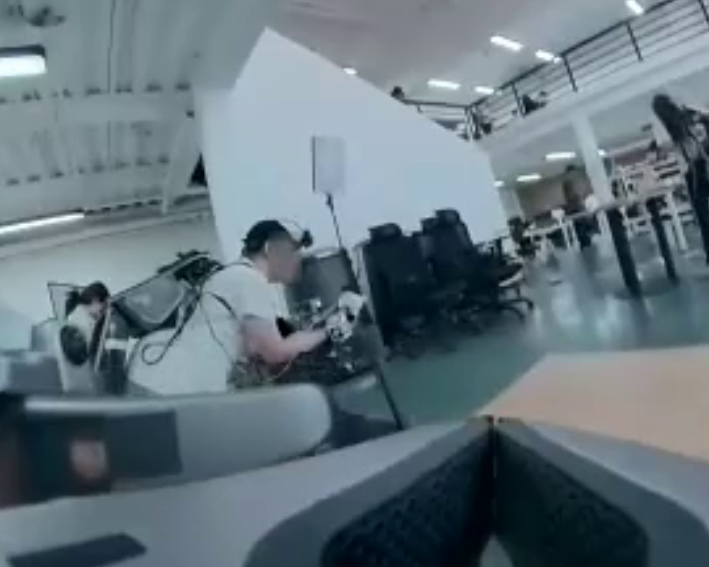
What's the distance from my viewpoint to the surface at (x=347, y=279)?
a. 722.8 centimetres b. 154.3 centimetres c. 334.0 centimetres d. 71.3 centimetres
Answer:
c. 334.0 centimetres
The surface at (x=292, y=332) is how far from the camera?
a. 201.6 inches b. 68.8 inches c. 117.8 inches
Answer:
b. 68.8 inches
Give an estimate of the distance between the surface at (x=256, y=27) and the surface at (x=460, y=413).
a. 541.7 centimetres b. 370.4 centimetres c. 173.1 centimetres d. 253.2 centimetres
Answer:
d. 253.2 centimetres
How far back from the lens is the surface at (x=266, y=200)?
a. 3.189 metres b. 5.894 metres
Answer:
a. 3.189 metres
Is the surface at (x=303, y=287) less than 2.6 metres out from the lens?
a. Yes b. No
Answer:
b. No
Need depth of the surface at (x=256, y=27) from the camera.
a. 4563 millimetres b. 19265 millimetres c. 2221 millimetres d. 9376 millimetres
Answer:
c. 2221 millimetres
